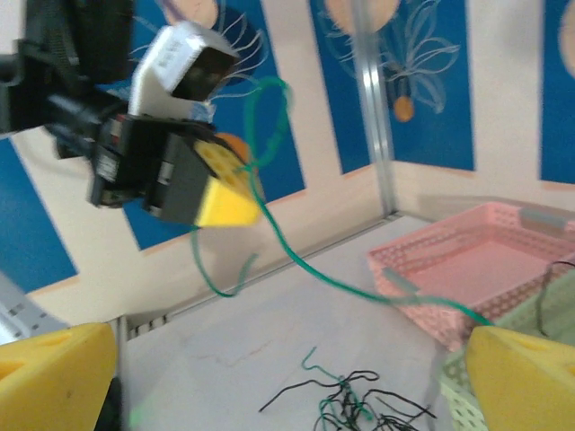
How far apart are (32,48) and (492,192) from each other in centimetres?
74.7

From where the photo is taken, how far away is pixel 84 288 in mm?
719

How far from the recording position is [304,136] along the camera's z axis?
33.44 inches

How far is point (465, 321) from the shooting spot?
431mm

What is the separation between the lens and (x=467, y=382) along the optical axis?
14.76 inches

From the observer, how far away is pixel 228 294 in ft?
2.426

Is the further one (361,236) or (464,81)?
(361,236)

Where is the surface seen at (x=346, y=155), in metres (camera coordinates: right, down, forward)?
(0.157, -0.154, 0.913)

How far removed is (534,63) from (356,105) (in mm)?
402

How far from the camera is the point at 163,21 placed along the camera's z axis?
0.673 meters

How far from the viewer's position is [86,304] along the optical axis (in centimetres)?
73.0

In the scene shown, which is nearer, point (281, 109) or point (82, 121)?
point (82, 121)

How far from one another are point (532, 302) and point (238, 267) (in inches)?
23.74

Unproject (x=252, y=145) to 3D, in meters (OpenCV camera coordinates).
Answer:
(-0.074, -0.157, 0.799)

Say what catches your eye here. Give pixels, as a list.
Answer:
- green cable (287,102)

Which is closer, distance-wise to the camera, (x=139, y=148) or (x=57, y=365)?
(x=57, y=365)

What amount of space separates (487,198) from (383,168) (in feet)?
0.963

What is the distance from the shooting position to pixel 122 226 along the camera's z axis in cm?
72.1
